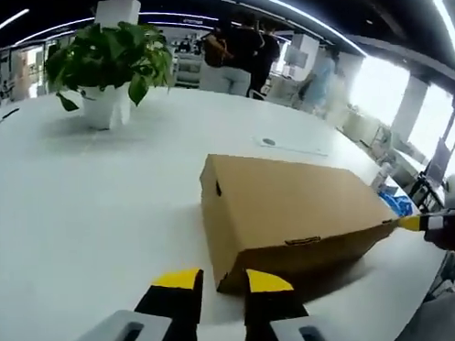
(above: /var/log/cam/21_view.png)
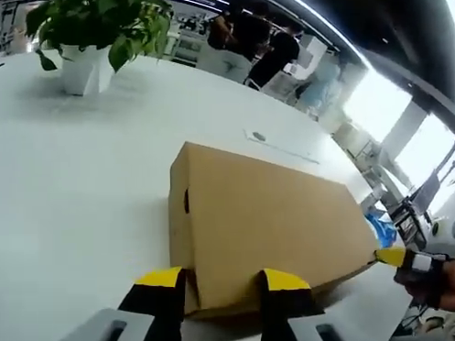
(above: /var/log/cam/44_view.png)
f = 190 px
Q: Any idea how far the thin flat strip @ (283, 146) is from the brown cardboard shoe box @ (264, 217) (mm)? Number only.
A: 435
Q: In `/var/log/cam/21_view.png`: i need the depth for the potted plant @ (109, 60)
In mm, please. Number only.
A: 301
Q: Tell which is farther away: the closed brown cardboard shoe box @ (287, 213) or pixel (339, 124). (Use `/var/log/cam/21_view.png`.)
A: pixel (339, 124)
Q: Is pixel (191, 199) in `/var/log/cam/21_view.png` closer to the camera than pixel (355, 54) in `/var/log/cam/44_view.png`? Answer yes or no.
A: Yes
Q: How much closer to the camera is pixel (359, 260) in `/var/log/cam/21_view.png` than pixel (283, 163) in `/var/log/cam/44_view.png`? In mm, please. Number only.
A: 199
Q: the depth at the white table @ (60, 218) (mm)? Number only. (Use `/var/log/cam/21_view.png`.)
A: 202
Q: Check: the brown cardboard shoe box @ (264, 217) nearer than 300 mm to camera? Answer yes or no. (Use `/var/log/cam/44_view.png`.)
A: Yes
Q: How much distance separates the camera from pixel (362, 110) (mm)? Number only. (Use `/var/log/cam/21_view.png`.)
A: 3557
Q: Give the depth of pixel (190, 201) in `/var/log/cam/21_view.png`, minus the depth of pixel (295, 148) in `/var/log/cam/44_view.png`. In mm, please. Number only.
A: -277
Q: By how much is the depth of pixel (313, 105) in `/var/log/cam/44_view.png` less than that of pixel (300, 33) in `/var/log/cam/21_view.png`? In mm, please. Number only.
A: 2023
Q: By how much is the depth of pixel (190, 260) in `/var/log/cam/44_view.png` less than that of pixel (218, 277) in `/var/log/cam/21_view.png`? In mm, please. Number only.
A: 72
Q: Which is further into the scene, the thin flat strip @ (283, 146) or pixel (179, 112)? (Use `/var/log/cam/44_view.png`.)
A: thin flat strip @ (283, 146)
